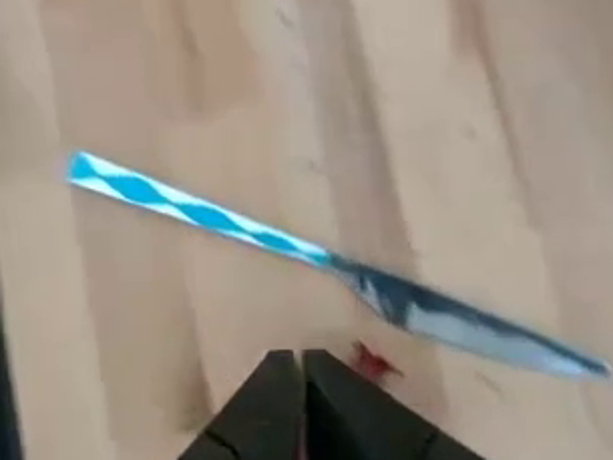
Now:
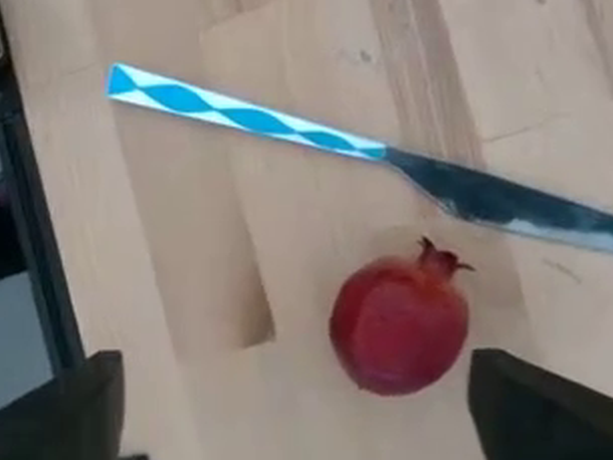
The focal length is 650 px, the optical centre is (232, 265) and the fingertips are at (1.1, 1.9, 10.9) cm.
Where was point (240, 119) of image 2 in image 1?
[193, 214]
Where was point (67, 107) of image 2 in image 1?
[27, 186]
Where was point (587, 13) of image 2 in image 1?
[511, 150]
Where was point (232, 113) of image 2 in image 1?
[186, 208]
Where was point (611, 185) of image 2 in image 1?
[532, 308]
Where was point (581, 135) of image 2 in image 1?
[505, 260]
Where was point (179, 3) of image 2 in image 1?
[144, 100]
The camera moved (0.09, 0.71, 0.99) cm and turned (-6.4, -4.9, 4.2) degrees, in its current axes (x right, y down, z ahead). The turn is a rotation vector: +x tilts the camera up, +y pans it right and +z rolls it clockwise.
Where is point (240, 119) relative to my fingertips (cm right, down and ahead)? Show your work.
In image 1: (193, 214)
Lens distortion: small
With the camera's turn undone = (193, 214) rotated by (6.4, 4.9, -4.2) degrees = (242, 141)
Shift in y = 141 - 119 = 22 px
Pixels from centre = 141 - 265 = -124 px
Depth = (focal length * move down - pixels from centre * move ahead) / shift = (650 * 0.71 - (-124) * 0.99) / 22 = (461.5 - (-122.76)) / 22 = 584.26 / 22 = 26.6 cm
Right of the camera = (x - centre x) * depth / focal length = (240 - 232) * 26.6 / 650 = 0.3 cm
Down from the camera = (y - centre y) * depth / focal length = (119 - 265) * 26.6 / 650 = -6.0 cm
From the fingertips = (right, down, depth) - fingertips = (0.3, -6.0, 26.6) - (1.1, 1.9, 10.9) = (-0.8, -7.9, 15.7) cm
If I closed now, would that point be between the fingertips? no
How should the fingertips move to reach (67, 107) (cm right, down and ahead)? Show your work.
In image 1: (27, 186)
Lens distortion: small
With the camera's turn undone = (27, 186) rotated by (6.4, 4.9, -4.2) degrees = (76, 127)
Shift in y = 127 - 107 = 20 px
Pixels from centre = 127 - 265 = -138 px
Depth = (focal length * move down - pixels from centre * move ahead) / shift = (650 * 0.71 - (-138) * 0.99) / 20 = (461.5 - (-136.62)) / 20 = 598.12 / 20 = 29.9 cm
Right of the camera = (x - centre x) * depth / focal length = (67 - 232) * 29.9 / 650 = -7.6 cm
Down from the camera = (y - centre y) * depth / focal length = (107 - 265) * 29.9 / 650 = -7.3 cm
From the fingertips = (right, down, depth) - fingertips = (-7.6, -7.3, 29.9) - (1.1, 1.9, 10.9) = (-8.7, -9.2, 19.0) cm
If I closed now, would that point be between the fingertips? no
